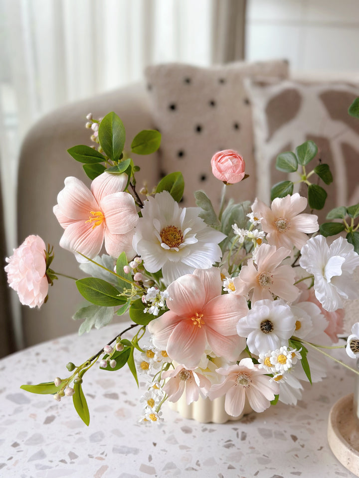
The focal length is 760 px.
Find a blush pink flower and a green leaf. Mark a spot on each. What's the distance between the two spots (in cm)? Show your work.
Blush pink flower: at (199, 319), depth ≈ 82.1 cm
Green leaf: at (112, 136), depth ≈ 84.9 cm
Difference across the image ≈ 22.5 cm
Depth difference = 84.9 − 82.1 = 2.8 cm
Total distance = √(difference across the image² + depth difference²) = √(22.5² + 2.8²) = 22.7 cm
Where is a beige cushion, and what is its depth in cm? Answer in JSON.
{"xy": [205, 120], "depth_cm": 175.2}
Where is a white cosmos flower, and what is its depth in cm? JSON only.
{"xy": [174, 238], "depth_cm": 84.1}
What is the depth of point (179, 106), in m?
1.733
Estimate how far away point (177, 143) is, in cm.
173.7
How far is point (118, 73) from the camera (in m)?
2.179
